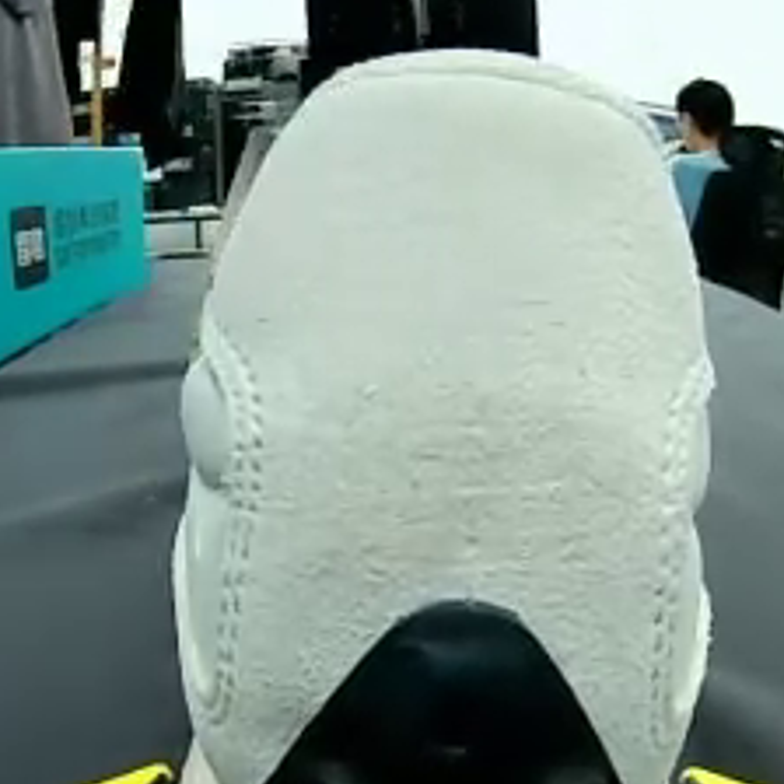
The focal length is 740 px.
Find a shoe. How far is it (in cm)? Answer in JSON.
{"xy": [449, 379], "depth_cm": 8.0}
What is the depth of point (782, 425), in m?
0.35
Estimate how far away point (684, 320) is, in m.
0.08
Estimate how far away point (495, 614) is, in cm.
7.9
